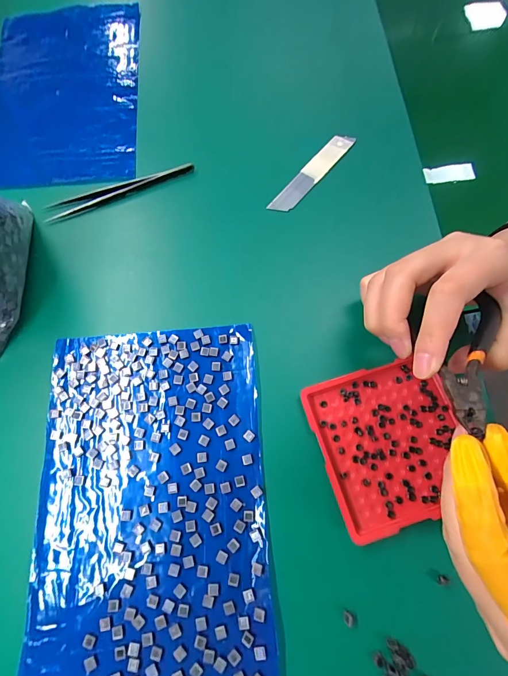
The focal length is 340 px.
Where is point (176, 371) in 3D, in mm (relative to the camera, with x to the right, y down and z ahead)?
(-56, 25, 251)

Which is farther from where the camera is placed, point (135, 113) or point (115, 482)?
point (135, 113)

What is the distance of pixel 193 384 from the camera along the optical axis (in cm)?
24.8

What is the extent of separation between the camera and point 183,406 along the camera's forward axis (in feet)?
0.802

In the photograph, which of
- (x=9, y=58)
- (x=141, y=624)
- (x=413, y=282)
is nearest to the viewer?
(x=413, y=282)

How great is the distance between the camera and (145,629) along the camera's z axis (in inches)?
8.16

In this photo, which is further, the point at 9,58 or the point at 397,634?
the point at 9,58

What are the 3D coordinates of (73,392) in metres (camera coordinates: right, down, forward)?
(-0.130, 0.040, 0.249)

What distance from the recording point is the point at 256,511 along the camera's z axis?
22.2 cm

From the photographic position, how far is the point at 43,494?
229 millimetres

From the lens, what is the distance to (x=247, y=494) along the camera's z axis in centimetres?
22.5

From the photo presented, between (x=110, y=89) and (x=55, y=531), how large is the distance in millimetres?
384

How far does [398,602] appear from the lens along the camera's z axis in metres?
0.208

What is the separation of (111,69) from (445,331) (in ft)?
1.296

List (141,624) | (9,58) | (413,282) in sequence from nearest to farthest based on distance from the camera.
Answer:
(413,282)
(141,624)
(9,58)

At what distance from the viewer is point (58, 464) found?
23.5 cm

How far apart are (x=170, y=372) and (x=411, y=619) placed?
8.46 inches

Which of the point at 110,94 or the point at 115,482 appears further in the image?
the point at 110,94

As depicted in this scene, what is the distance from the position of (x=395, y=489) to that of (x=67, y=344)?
0.834 feet

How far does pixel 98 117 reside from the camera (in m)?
0.323

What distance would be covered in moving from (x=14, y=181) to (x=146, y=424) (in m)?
0.251

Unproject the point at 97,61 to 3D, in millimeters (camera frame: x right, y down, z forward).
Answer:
(-156, -276, 344)

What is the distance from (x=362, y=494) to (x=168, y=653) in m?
0.149
